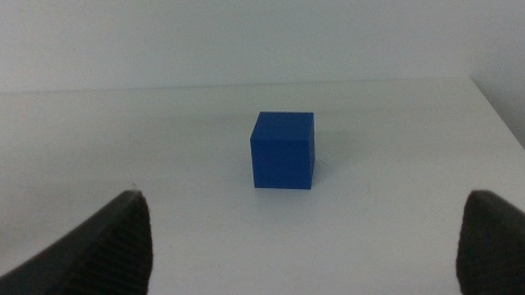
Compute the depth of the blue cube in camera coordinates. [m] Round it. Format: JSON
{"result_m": 0.42}
